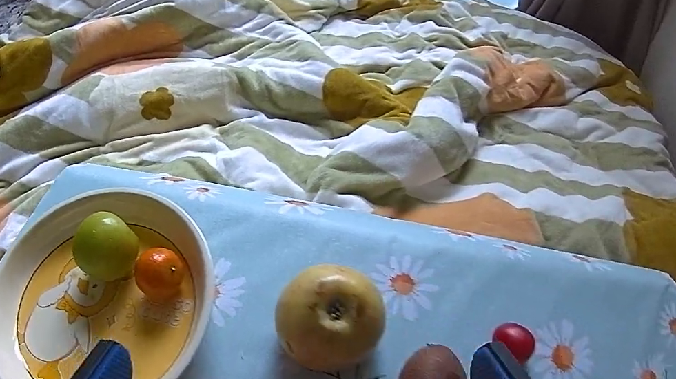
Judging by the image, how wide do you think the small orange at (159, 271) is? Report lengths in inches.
1.5 in.
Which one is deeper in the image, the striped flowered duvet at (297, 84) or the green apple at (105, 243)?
The striped flowered duvet.
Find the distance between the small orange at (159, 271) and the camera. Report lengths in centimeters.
29.0 cm.
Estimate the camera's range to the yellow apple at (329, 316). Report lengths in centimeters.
25.1 cm.
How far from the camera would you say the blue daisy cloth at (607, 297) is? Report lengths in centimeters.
30.1 cm.
